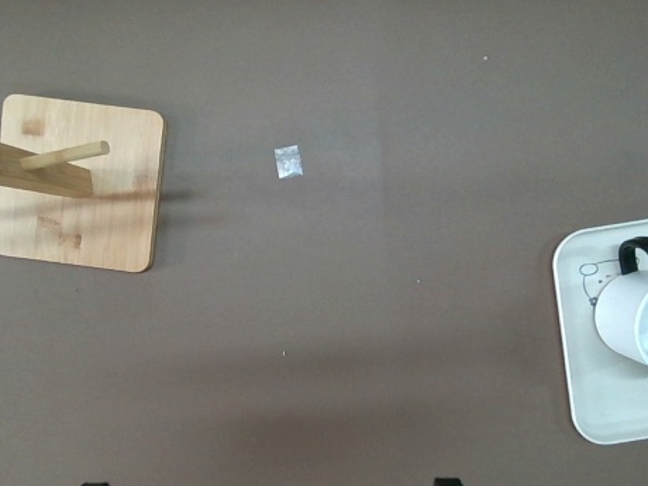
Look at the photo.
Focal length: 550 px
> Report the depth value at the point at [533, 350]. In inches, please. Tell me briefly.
The depth is 21 in.
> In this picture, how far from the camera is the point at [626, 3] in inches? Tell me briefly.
It's roughly 21 in from the lens.
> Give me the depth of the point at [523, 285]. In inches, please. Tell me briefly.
Roughly 21 in.
